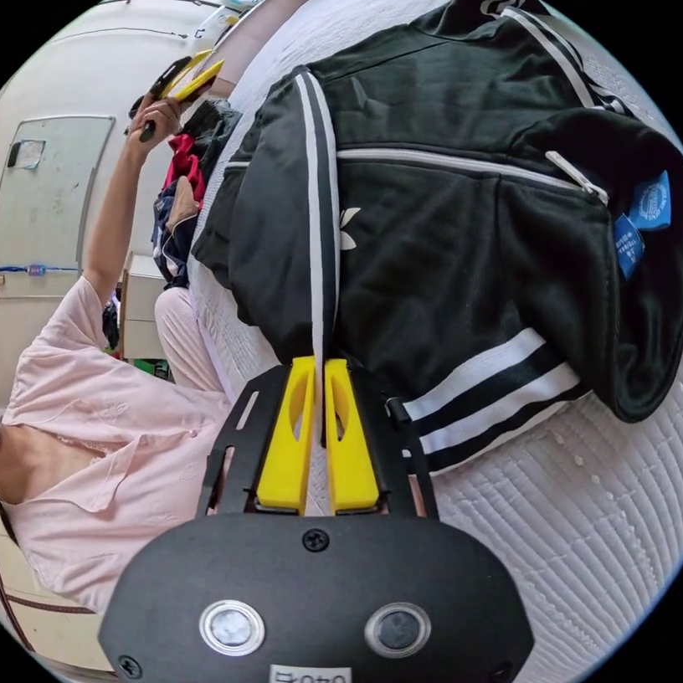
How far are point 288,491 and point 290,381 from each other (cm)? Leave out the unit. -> 4.9
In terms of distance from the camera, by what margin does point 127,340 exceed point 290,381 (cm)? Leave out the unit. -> 97.3
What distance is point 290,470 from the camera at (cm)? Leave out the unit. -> 6.2
